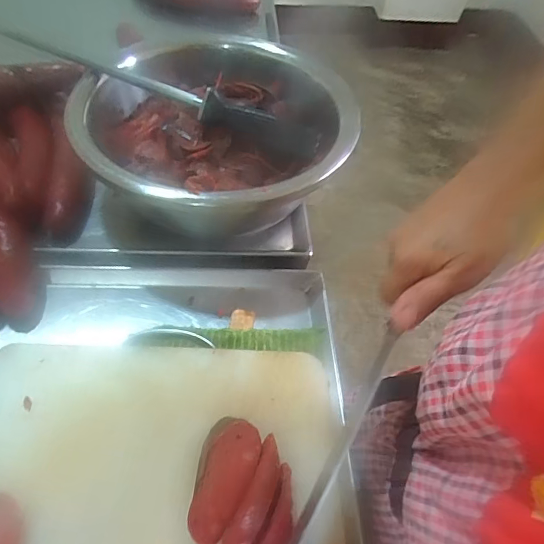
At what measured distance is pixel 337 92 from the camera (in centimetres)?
47.9

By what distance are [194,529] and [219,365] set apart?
0.130m

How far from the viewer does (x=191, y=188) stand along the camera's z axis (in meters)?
0.357

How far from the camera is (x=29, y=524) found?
267 millimetres

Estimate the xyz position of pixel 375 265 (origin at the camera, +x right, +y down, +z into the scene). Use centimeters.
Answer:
(39.1, -1.7, 166.8)

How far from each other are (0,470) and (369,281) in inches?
57.26

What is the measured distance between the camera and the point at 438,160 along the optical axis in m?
2.326

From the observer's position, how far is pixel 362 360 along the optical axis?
55.85 inches

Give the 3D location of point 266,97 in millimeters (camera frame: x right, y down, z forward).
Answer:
(-9, -187, 475)

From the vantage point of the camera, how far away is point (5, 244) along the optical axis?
37.7cm

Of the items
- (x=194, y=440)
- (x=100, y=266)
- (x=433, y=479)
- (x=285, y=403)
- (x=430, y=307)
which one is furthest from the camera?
(x=100, y=266)

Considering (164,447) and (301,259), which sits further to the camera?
(301,259)

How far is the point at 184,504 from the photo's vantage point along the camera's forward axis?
0.293 metres

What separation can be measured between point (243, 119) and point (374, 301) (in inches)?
48.75

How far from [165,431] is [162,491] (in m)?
0.044

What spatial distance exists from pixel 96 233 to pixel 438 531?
0.411 metres

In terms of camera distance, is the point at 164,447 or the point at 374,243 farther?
the point at 374,243

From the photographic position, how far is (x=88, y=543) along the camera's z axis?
0.269m

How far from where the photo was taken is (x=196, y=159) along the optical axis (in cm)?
40.6

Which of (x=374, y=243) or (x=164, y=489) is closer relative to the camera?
(x=164, y=489)

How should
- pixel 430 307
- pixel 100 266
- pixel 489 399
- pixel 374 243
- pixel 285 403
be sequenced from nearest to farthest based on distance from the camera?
1. pixel 489 399
2. pixel 430 307
3. pixel 285 403
4. pixel 100 266
5. pixel 374 243

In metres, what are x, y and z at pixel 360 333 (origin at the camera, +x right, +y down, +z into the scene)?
(0.289, 0.210, 1.421)

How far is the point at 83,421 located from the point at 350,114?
40.5cm
